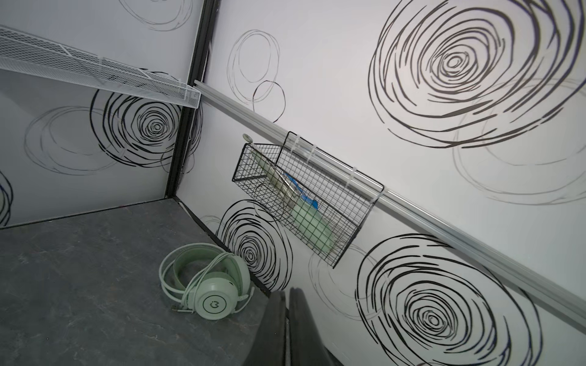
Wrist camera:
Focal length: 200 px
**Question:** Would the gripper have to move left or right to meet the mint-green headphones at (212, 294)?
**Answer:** left

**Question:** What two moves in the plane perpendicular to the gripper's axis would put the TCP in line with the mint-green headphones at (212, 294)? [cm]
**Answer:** The gripper should go 16.0 cm left and 32.4 cm down.

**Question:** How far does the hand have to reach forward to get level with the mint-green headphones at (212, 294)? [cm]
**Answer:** About 24.1 cm, forward only.

